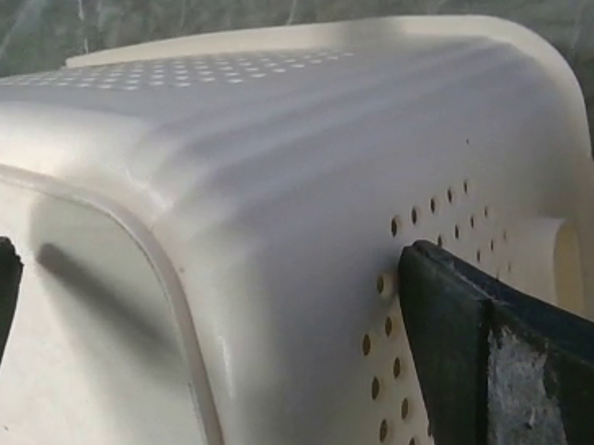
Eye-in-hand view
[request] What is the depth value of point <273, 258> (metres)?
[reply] It's about 0.130 m away.
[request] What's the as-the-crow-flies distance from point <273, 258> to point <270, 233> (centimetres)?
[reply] approx 0.5 cm
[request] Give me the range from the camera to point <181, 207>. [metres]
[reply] I'd say 0.126 m.
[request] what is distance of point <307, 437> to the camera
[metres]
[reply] Depth: 0.138 m.
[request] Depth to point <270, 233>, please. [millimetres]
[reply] Roughly 131 mm from the viewpoint.
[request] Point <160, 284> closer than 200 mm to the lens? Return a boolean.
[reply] True
